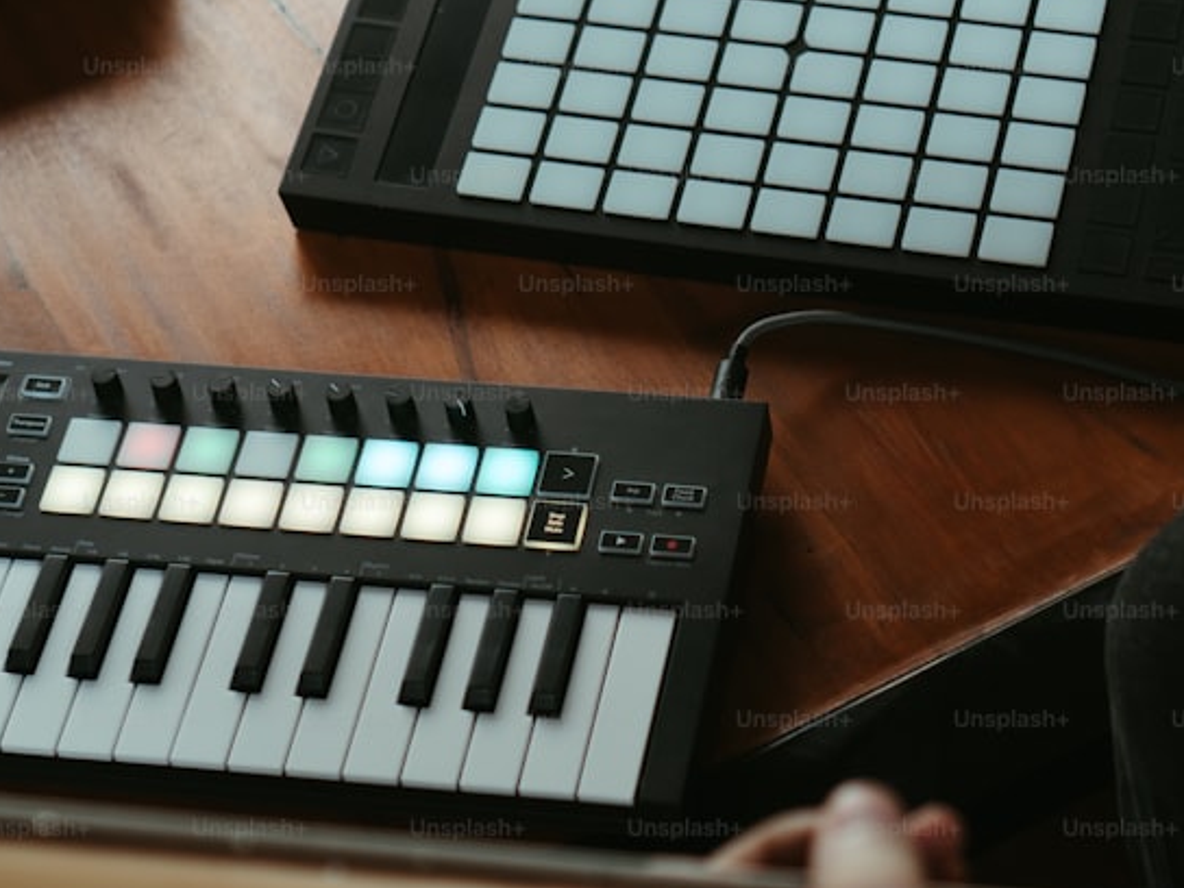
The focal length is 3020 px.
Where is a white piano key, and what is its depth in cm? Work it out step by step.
Position in the image: (627, 706)
Endpoints: (601, 804), (651, 610)
Size in pixels = √((651 - 601)² + (804 - 610)²) = 200 px
True size ≈ 7.2 cm
Distance = focal length × true size / size in pixels = 3020 × 7.2 / 200 = 108.7 cm
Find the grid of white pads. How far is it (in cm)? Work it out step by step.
Position in the image: (797, 57)
Endpoints: (503, 51), (1091, 57)
Size in pixels = √((1091 - 503)² + (57 - 51)²) = 588 px
True size ≈ 23.2 cm
Distance = focal length × true size / size in pixels = 3020 × 23.2 / 588 = 119.2 cm
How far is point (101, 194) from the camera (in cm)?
124.3
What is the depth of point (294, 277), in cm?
121.1
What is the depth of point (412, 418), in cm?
113.7
